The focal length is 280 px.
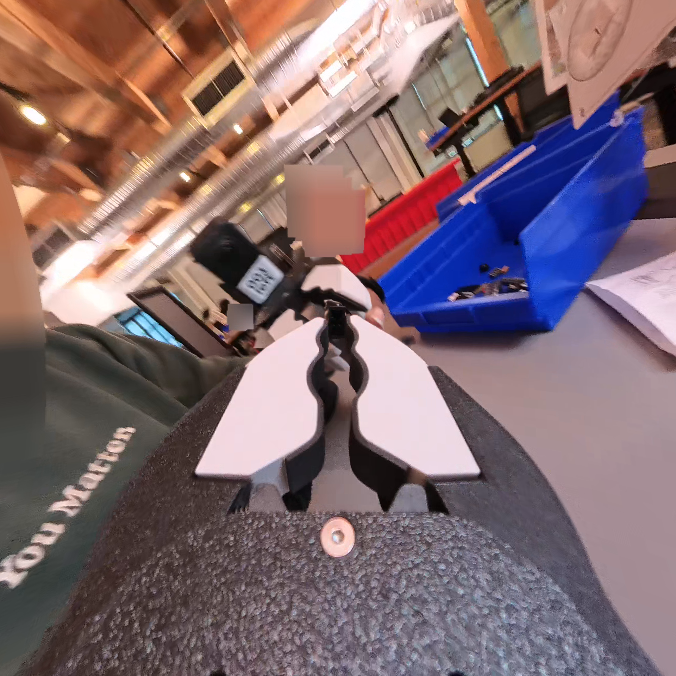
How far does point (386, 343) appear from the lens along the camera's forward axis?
10.7cm

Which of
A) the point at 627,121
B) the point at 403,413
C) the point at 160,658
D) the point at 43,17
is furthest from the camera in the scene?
the point at 43,17

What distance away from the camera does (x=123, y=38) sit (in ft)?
8.562

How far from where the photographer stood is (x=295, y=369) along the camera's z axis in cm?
9.4

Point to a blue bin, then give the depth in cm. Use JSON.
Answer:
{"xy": [530, 256], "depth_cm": 23.4}

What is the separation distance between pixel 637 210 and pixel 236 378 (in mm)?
490

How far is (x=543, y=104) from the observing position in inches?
120.83

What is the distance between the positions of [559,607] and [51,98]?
429.9cm

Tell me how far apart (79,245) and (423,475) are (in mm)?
4645

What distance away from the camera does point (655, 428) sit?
0.160 metres

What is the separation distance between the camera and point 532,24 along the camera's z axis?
418.7 centimetres

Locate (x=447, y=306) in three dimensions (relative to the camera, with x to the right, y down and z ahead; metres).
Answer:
(0.125, -0.036, 0.325)

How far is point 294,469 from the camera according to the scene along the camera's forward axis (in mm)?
69

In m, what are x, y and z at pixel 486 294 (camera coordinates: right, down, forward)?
(0.194, -0.057, 0.371)

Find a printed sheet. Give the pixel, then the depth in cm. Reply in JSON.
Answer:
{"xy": [640, 303], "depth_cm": 21.2}

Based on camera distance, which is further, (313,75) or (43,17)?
(313,75)

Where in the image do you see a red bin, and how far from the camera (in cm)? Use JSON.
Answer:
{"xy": [402, 223], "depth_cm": 81.7}

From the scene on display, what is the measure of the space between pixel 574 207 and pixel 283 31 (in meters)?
3.974

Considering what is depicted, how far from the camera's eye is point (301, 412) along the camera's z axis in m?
0.079

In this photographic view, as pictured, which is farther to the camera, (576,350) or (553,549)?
(576,350)
